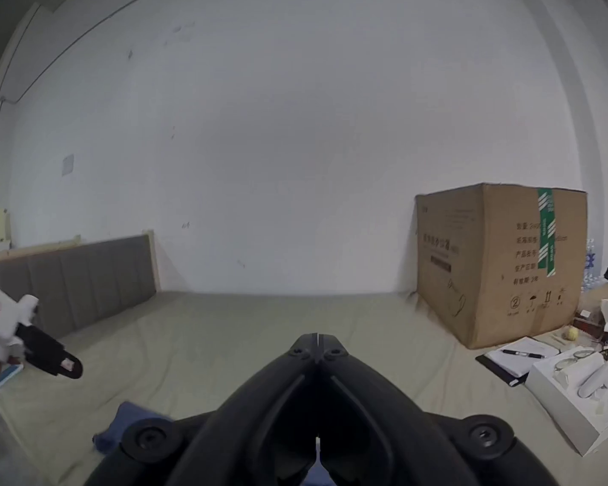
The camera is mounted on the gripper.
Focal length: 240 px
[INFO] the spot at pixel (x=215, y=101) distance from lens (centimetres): 117.8
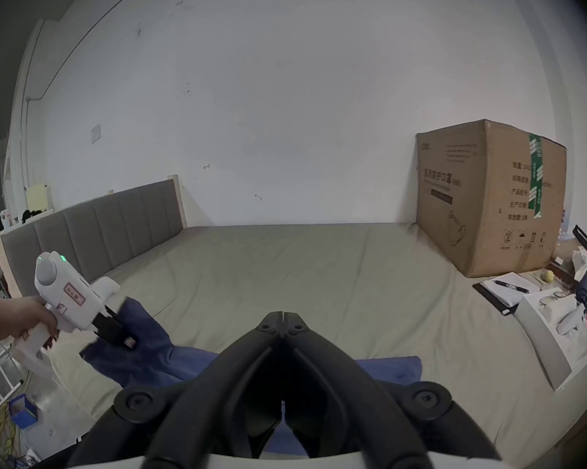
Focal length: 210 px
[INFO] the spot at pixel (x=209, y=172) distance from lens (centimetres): 121.5
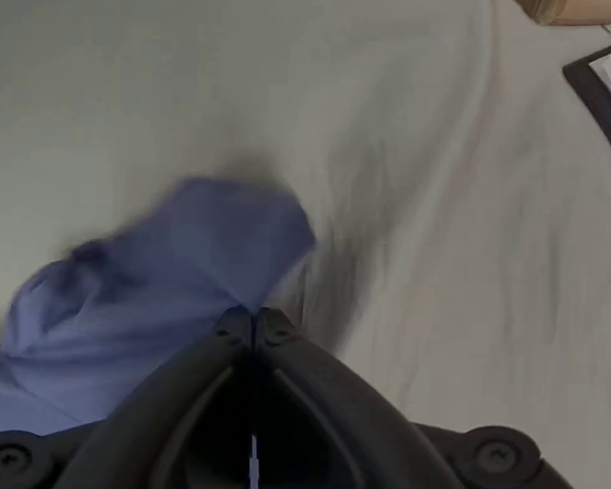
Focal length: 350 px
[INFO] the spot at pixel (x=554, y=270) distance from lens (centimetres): 19.4
